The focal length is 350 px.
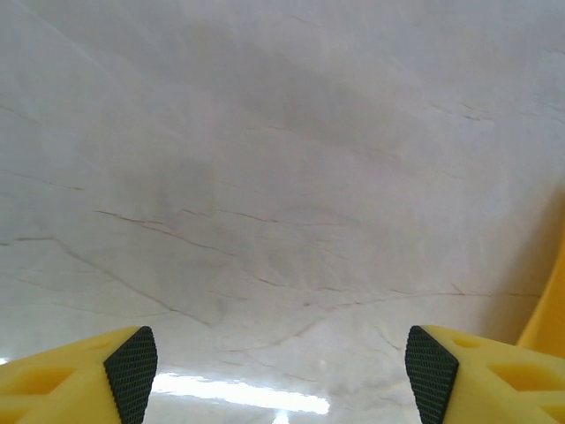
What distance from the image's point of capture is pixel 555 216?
174 millimetres

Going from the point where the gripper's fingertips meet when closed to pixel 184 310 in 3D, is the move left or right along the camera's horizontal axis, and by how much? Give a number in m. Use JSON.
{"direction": "left", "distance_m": 0.034}

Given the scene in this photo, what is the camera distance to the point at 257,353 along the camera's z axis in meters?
0.132

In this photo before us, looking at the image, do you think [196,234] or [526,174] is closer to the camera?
[196,234]

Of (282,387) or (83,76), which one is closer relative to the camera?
(83,76)

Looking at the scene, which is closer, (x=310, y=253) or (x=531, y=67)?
(x=310, y=253)

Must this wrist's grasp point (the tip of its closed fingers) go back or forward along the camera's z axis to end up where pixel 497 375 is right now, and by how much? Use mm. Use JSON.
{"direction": "back", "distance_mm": 25}

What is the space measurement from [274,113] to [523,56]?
0.416ft

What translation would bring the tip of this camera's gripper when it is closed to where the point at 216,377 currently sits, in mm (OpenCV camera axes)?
(-23, 26, 35)

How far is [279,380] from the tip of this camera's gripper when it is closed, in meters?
0.052

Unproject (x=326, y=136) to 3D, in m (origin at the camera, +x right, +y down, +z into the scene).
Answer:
(0.019, -0.030, 0.135)

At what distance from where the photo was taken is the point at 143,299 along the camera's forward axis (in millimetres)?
119

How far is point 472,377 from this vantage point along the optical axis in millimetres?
64

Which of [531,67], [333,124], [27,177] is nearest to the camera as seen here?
[27,177]

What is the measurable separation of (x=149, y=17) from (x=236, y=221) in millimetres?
75

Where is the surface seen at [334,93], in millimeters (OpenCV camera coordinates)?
(22, -47, 135)

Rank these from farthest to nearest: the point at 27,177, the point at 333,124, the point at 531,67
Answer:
the point at 531,67 → the point at 333,124 → the point at 27,177

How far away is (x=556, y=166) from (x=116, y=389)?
0.210m

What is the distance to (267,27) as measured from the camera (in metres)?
0.126

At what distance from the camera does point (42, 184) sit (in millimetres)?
108

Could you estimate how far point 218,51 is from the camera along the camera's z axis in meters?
0.121

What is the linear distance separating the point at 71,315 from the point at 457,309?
158 mm

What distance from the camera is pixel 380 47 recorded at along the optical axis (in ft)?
0.457

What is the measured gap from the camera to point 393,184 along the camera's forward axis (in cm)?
14.5

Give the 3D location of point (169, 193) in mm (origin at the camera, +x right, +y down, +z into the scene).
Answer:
(-37, -7, 119)

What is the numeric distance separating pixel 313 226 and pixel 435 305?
0.231 ft
